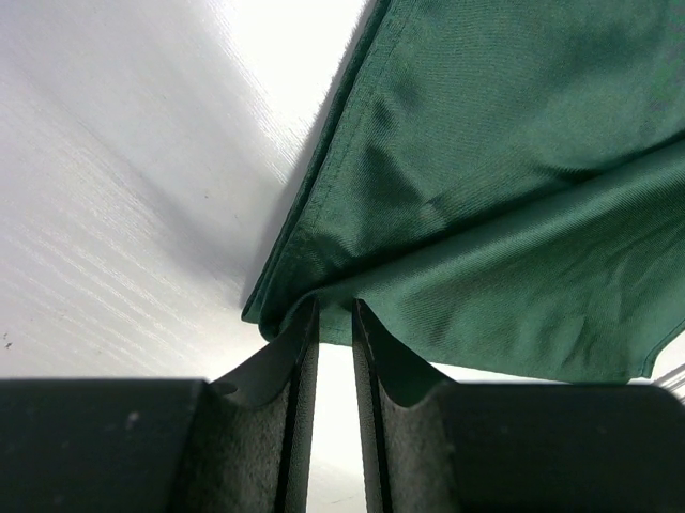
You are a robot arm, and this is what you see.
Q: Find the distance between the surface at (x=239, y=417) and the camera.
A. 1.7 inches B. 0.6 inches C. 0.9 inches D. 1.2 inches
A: A. 1.7 inches
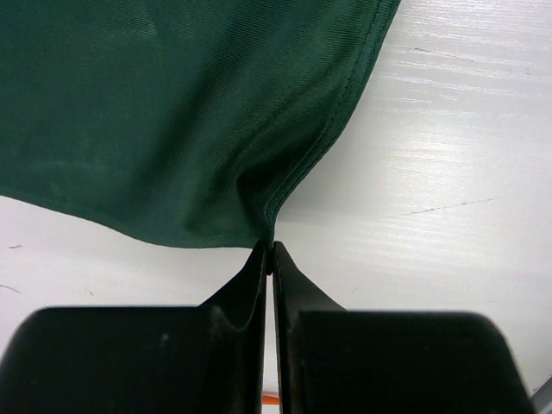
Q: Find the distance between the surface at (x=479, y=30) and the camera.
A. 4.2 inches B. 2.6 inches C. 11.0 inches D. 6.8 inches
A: A. 4.2 inches
